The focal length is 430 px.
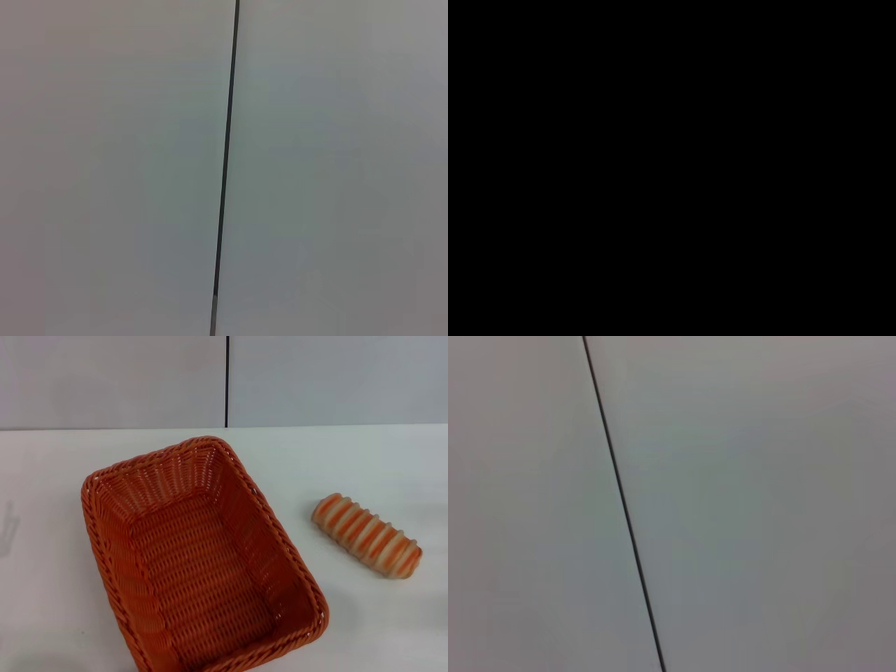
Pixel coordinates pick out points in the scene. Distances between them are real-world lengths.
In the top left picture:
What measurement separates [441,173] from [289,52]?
7.39 inches

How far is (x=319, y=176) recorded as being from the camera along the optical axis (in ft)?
1.360

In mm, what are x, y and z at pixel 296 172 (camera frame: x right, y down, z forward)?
(77, 3, 428)

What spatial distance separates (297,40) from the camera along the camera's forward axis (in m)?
0.441

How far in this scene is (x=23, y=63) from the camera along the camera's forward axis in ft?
1.257

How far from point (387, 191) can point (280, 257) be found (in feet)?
0.393

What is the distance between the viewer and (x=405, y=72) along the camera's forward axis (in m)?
0.415

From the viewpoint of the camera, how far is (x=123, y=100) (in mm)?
421

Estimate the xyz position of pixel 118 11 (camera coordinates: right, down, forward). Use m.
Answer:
(-0.100, -0.157, 0.429)

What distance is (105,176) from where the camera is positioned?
0.399 m

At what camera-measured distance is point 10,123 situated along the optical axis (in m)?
0.376

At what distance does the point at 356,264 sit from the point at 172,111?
23.4 centimetres

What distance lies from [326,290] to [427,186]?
137mm

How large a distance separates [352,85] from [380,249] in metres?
0.160

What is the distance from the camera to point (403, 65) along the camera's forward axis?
0.415 m

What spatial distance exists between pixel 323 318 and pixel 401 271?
0.085 meters

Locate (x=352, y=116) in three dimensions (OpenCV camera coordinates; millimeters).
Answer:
(129, -52, 415)

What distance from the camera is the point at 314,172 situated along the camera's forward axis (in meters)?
0.417
